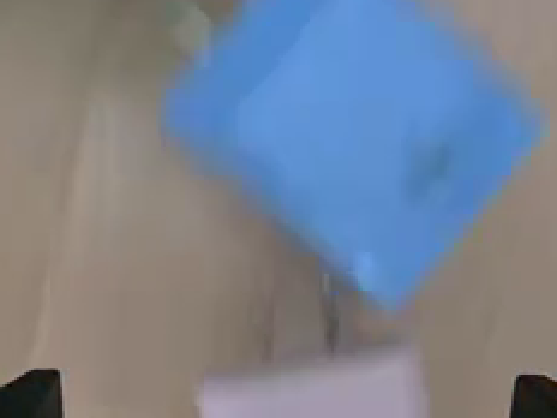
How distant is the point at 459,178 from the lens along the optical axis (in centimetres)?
14.5

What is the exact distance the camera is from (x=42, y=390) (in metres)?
0.094

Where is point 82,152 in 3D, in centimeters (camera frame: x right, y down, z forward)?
(-4.1, -1.2, 16.0)

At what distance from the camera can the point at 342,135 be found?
14.1 cm

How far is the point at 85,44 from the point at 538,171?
10.1 centimetres

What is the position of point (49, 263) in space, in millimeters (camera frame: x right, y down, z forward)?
(-48, 11, 158)

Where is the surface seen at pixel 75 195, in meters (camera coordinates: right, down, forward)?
(-0.043, -0.003, 0.160)

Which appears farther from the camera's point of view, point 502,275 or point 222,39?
point 502,275

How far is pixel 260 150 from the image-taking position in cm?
13.9

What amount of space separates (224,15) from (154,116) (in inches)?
1.02

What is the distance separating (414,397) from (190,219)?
2.27 inches

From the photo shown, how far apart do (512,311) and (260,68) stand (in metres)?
0.080

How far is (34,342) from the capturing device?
0.157 m

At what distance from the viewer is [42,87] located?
16.0 centimetres

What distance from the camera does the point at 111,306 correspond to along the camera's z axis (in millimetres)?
160

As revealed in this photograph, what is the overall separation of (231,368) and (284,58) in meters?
0.065

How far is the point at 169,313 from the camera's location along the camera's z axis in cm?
16.2

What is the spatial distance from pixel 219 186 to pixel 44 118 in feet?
0.128

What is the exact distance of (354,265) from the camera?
0.466 feet
